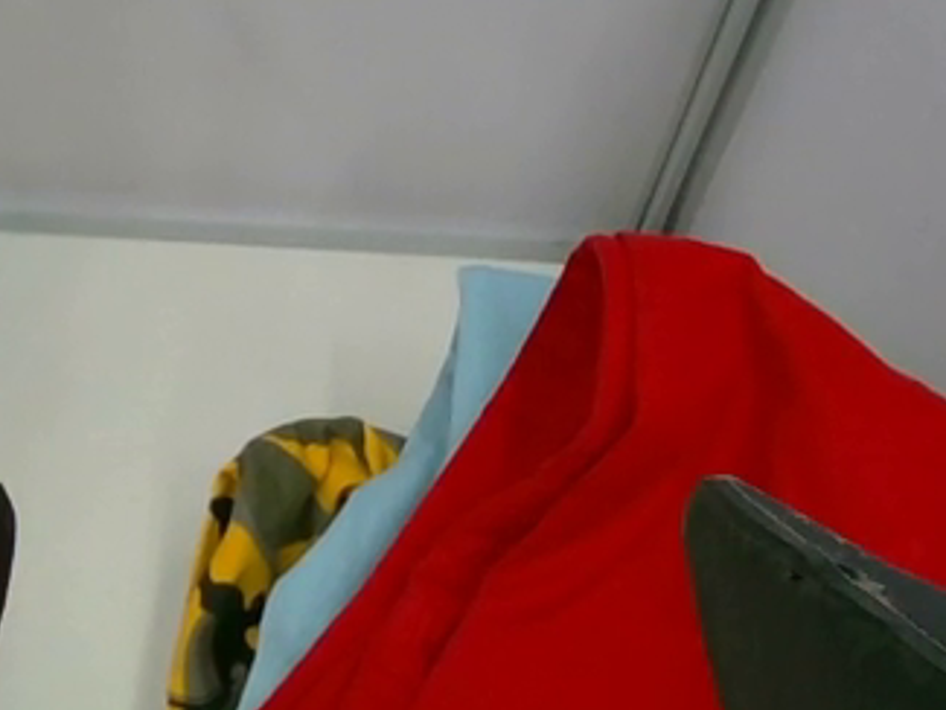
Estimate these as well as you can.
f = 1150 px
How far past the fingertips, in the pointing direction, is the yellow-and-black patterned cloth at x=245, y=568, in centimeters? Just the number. 15.1
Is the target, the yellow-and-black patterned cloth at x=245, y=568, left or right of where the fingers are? left
